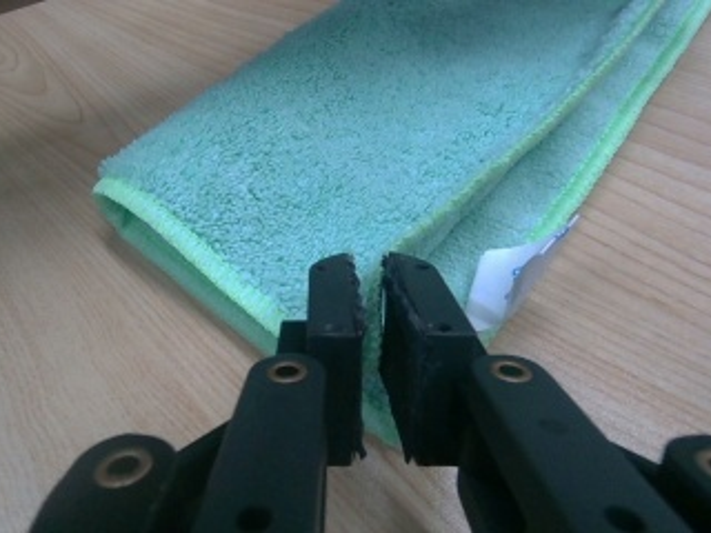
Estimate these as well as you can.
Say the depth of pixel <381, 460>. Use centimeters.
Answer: 10.3 centimeters
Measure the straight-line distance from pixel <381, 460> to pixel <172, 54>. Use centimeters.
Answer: 21.1 centimeters
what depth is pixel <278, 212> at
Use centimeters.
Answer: 12.1 centimeters
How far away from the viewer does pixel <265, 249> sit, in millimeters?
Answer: 110 millimeters
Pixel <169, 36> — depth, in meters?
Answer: 0.238 meters
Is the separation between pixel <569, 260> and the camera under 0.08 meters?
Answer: No
